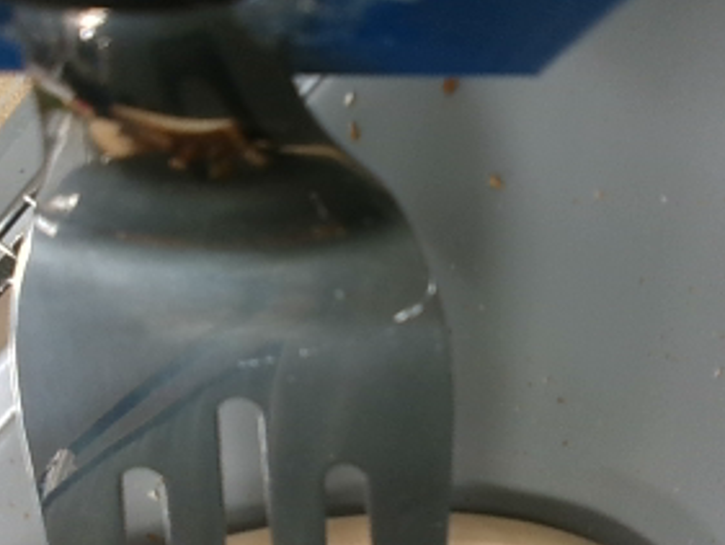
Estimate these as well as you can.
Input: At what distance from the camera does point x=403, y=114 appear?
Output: 13.0 cm.
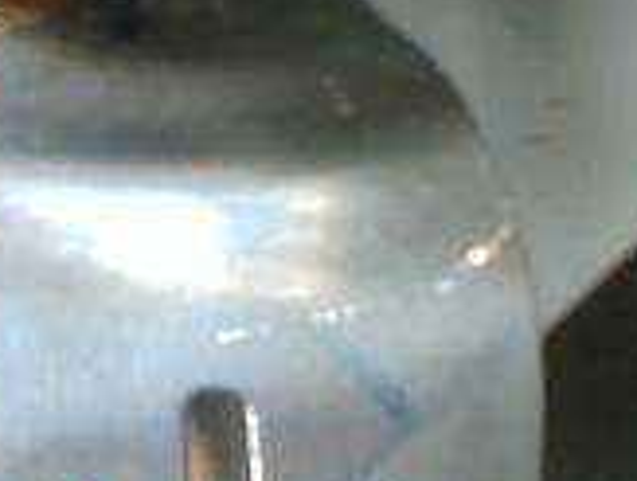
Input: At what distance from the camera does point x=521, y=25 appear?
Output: 13.6 cm.
